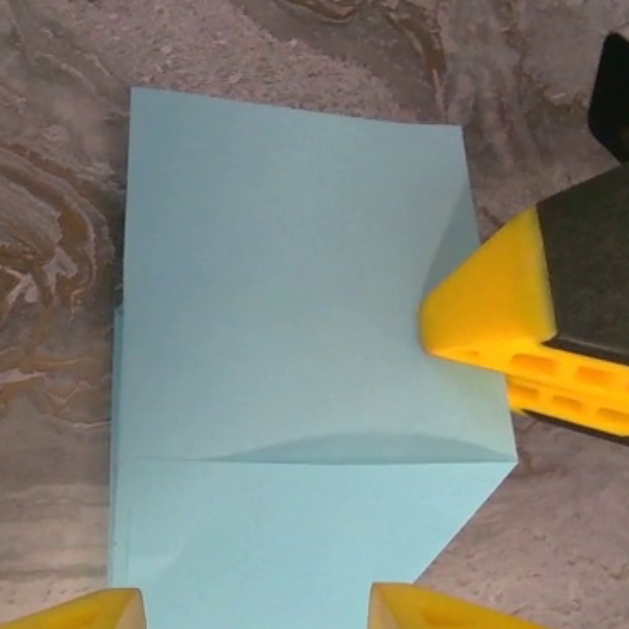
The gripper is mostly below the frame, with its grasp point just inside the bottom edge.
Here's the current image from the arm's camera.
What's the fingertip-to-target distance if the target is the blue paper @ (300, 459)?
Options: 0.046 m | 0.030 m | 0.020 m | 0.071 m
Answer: 0.071 m
